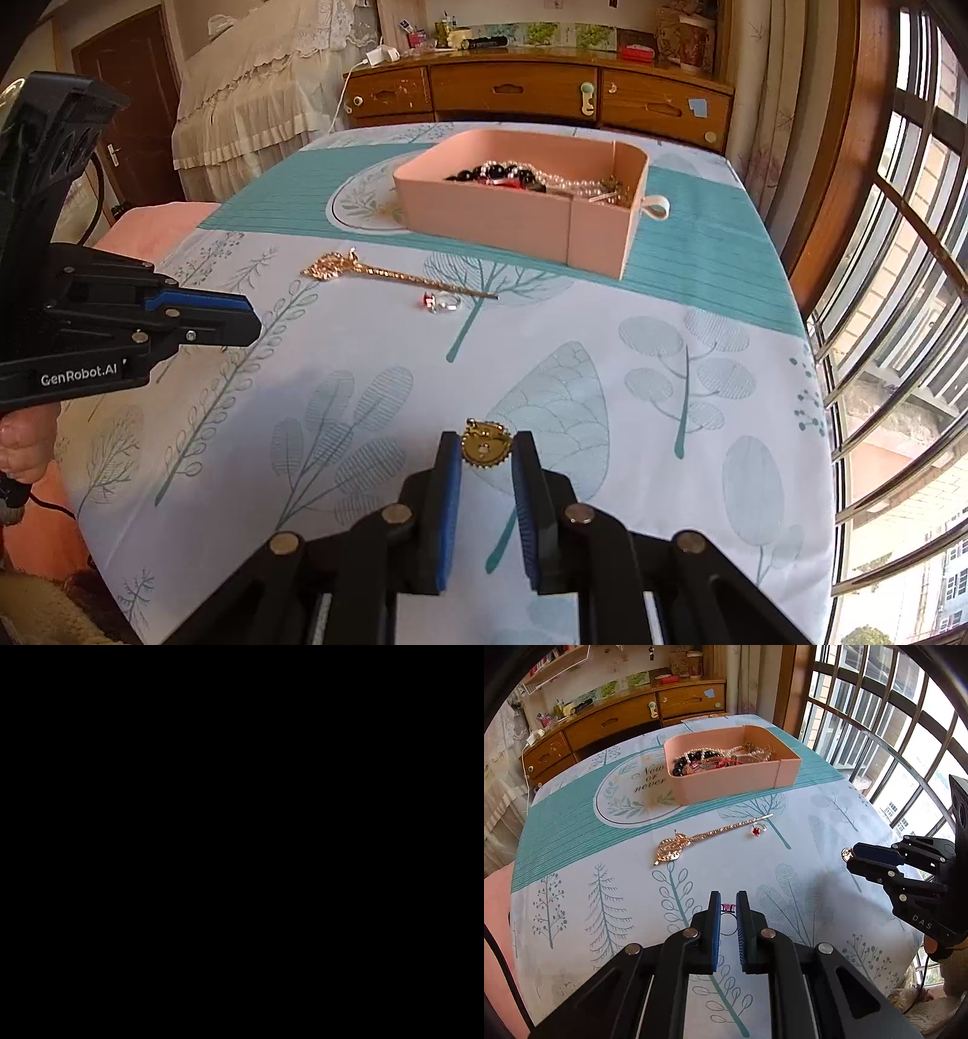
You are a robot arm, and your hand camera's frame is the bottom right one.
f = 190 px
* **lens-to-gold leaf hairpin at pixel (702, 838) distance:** 20.8 cm
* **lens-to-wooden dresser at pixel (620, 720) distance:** 62.3 cm
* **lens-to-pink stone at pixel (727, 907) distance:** 16.9 cm
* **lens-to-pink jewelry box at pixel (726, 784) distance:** 22.6 cm
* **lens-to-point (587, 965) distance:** 12.7 cm
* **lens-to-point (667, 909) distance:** 16.6 cm
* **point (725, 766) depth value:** 24.3 cm
